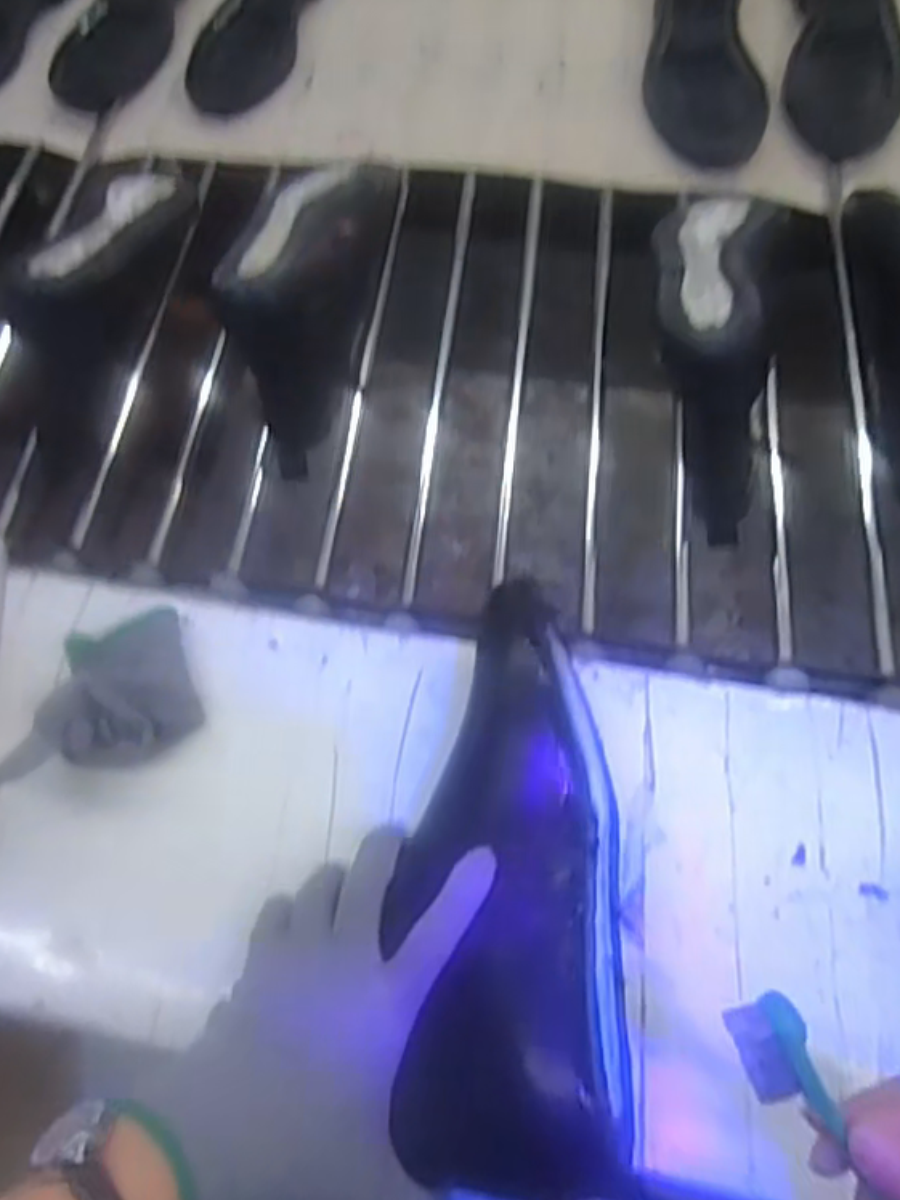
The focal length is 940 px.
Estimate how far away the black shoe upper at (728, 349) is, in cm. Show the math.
Endpoints: (719, 196), (719, 545)
True size ≈ 22.9 cm
Size in pixels = 545 − 196 = 349 px
Distance from the camera = focal length × true size ÷ size in pixels = 940 × 22.9 ÷ 349 = 61.7 cm
